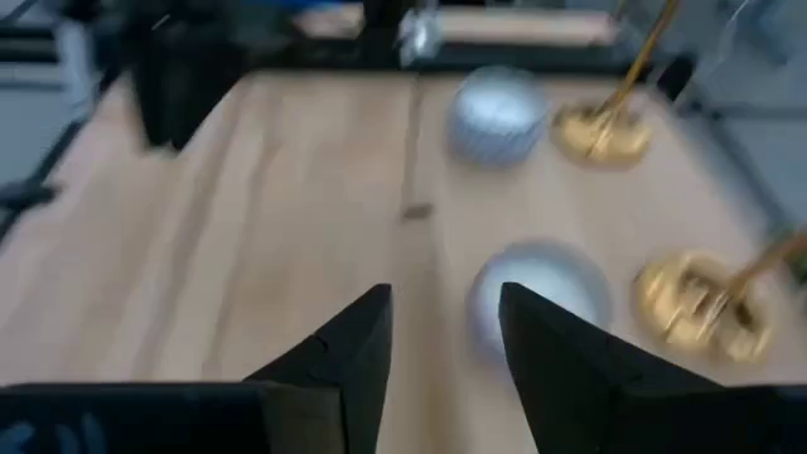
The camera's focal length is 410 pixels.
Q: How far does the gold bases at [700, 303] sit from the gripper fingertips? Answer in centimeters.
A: About 17.3cm straight-line.
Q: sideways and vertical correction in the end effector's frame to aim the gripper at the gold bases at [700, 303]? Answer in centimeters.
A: You'd move 14.1cm to the right and 5.3cm down.
